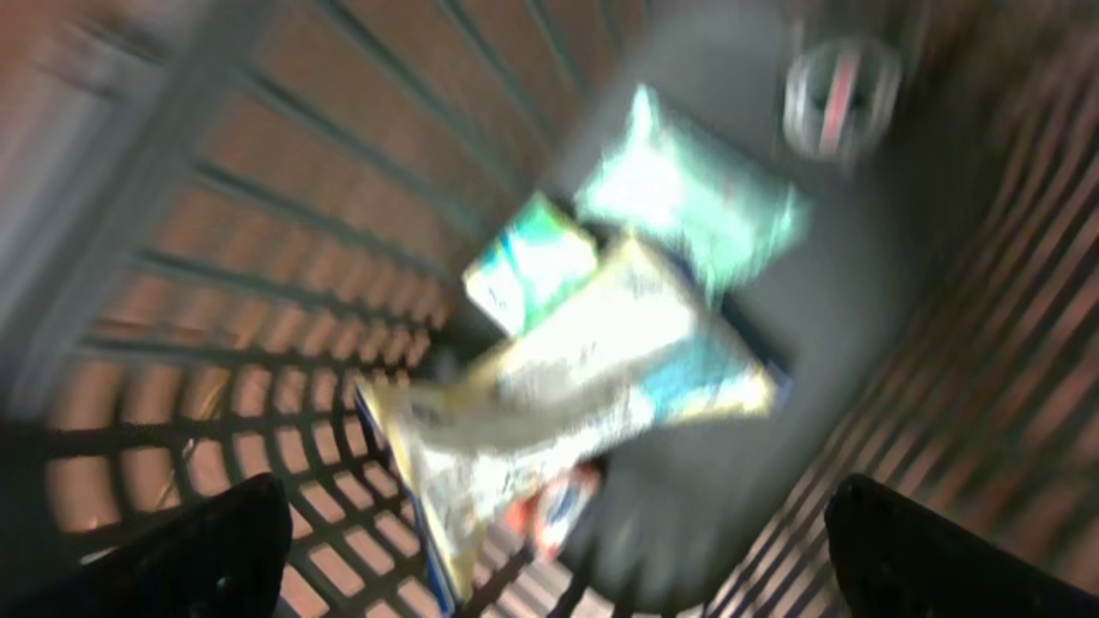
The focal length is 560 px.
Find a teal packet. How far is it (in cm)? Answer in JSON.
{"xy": [673, 187], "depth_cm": 35.8}
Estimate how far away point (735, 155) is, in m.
0.349
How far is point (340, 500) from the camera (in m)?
0.297
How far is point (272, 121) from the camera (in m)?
0.194
